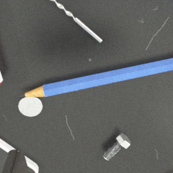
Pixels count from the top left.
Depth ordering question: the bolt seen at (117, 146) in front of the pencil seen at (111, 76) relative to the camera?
no
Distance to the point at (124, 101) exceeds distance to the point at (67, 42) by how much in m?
0.027
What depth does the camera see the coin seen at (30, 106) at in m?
0.198
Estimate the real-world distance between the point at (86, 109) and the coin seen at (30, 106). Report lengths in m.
0.046
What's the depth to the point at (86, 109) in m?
0.207
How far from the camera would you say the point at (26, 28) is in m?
0.173
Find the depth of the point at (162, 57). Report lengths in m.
0.193
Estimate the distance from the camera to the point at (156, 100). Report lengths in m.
0.210
